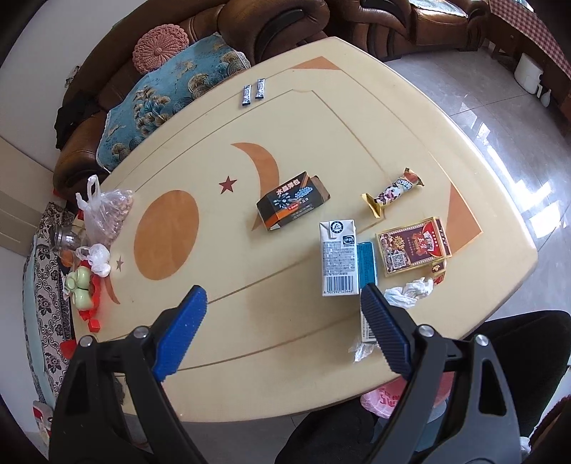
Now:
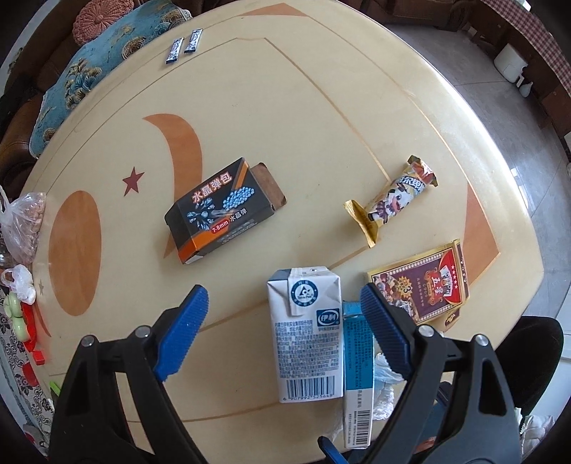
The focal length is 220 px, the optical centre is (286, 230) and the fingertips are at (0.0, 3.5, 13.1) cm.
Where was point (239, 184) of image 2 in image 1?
[304, 185]
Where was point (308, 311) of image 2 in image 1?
[338, 236]
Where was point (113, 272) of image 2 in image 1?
[207, 242]
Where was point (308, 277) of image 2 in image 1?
[338, 220]
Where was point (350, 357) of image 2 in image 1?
[361, 266]
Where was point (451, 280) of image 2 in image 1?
[433, 240]
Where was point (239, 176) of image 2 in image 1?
[304, 181]
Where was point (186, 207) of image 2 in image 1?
[272, 197]
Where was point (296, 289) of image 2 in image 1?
[332, 225]
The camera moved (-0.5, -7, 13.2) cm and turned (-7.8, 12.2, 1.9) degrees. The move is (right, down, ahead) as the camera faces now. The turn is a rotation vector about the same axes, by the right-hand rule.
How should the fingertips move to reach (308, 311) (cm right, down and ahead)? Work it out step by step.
In image 1: (338, 236)
Lens distortion: small
Without the rotation = (338, 236) rotated by (7.8, -12.2, -1.9) degrees = (290, 205)
Shift in y = 205 - 311 = -106 px
Pixels from centre = 205 - 230 = -25 px
Depth = (focal length · move down - pixels from centre · move ahead) / shift = (220 · (-7) - (-25) · 13.2) / (-106) = (-1540 - (-330)) / (-106) = -1210 / (-106) = 11.4 cm
Right of the camera ≈ 1.2 cm
Down from the camera ≈ 4.4 cm
Offset = (right, down, depth) - fingertips = (1.2, 4.4, 11.4) - (0.0, 3.5, 13.1) = (1.2, 0.9, -1.7) cm
If I closed now, would that point be between the fingertips? yes
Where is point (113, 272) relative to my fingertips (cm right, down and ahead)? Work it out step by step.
In image 1: (207, 242)
Lens distortion: too large to triangulate
Depth ≈ 19.8 cm
Right of the camera ≈ -20.5 cm
Down from the camera ≈ 5.0 cm
Offset = (right, down, depth) - fingertips = (-20.5, 5.0, 19.8) - (0.0, 3.5, 13.1) = (-20.5, 1.5, 6.7) cm
If I closed now, would that point be between the fingertips? no
